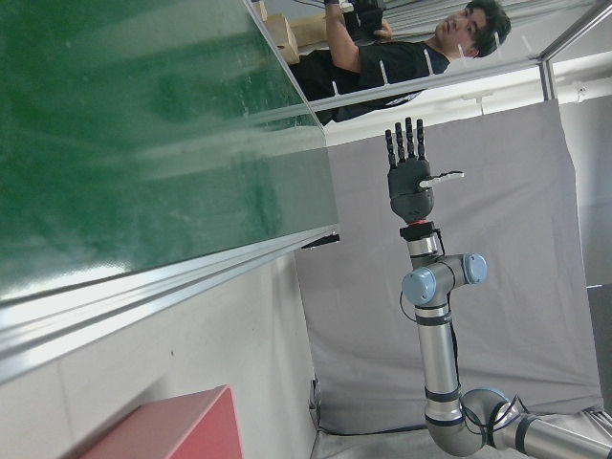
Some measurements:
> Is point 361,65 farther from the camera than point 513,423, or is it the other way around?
point 361,65
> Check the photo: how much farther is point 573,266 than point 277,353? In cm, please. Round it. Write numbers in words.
twenty-seven centimetres
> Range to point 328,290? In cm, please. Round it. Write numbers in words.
one hundred fifty-three centimetres
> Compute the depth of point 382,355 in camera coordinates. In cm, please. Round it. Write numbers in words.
one hundred fifty-one centimetres
